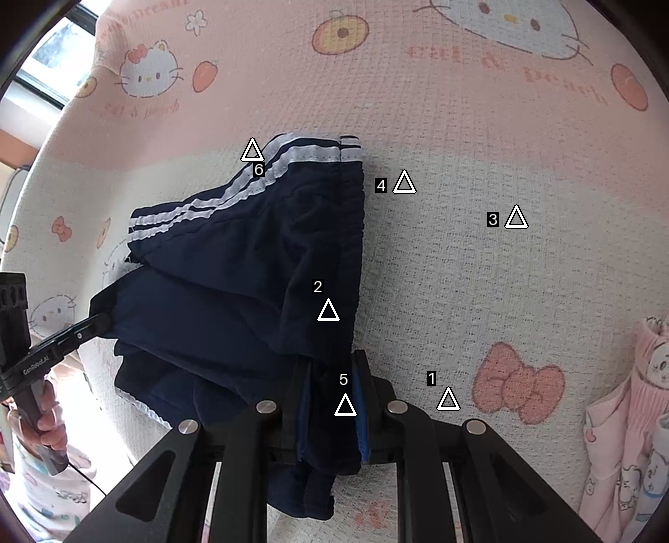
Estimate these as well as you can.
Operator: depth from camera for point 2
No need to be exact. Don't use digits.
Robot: Four inches
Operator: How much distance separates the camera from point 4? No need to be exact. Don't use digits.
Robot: Five inches
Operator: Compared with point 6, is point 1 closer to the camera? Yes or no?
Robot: Yes
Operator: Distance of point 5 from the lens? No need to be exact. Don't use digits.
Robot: Four inches
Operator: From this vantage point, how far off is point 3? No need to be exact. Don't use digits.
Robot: Four inches
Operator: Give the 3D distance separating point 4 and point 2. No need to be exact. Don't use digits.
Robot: Three inches
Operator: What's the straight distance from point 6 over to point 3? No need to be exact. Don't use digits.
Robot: Seven inches
